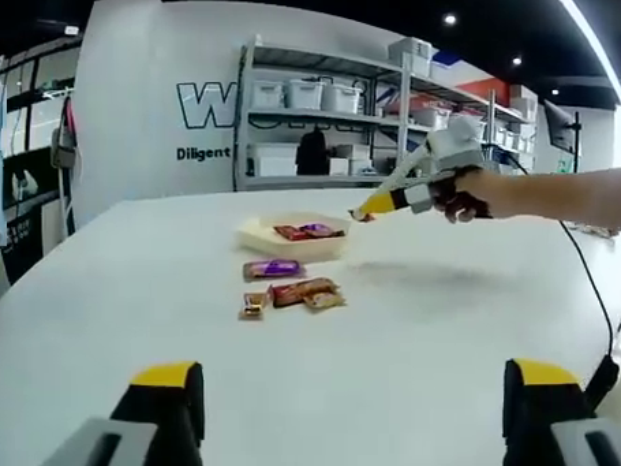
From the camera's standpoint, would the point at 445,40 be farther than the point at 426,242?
Yes

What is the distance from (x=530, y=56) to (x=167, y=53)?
478.6 centimetres

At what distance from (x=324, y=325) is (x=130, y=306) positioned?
0.778ft

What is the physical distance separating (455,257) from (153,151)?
264.1 centimetres

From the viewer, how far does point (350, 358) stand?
0.232m

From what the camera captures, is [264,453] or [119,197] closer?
[264,453]

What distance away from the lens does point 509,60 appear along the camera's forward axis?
3.057 m

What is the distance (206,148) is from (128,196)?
872mm

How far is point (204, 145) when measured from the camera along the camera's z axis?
8.187 feet

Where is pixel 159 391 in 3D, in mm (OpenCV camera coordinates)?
(-55, 54, 79)

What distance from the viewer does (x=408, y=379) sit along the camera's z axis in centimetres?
20.1

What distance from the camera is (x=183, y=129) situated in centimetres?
237.7

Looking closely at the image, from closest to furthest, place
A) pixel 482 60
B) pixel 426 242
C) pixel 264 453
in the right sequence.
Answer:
1. pixel 264 453
2. pixel 426 242
3. pixel 482 60

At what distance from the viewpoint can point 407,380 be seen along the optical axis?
0.200 m

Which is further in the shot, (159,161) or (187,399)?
(159,161)

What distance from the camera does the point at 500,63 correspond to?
3.195 meters

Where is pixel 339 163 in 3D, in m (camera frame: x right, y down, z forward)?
(0.245, -0.616, 2.489)

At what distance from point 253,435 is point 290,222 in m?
0.467

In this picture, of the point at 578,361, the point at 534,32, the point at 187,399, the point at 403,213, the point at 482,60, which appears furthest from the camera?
the point at 482,60

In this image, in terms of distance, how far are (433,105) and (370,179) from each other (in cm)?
129.9

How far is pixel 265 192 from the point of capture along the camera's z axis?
1.130 meters

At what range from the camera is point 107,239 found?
1.770ft

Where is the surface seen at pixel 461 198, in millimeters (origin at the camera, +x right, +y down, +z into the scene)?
(208, -49, 358)
